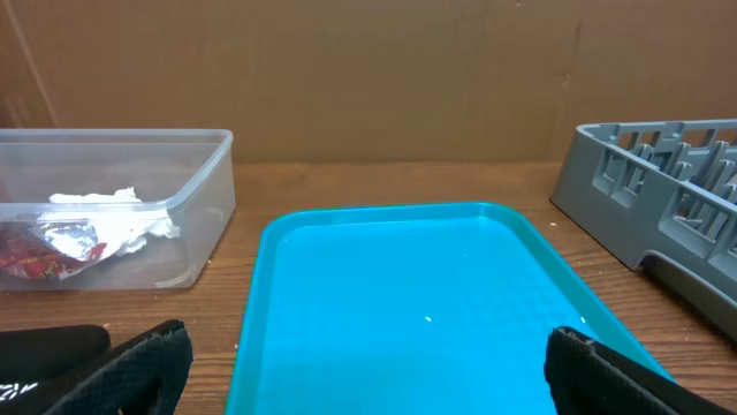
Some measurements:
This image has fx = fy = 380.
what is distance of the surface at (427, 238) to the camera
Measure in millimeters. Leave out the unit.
429
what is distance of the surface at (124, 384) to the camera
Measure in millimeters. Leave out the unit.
71
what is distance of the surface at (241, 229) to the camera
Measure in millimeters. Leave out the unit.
444
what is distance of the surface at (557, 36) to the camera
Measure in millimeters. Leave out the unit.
542
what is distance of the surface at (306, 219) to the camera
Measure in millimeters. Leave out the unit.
443
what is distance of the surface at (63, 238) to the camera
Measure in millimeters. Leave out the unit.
305
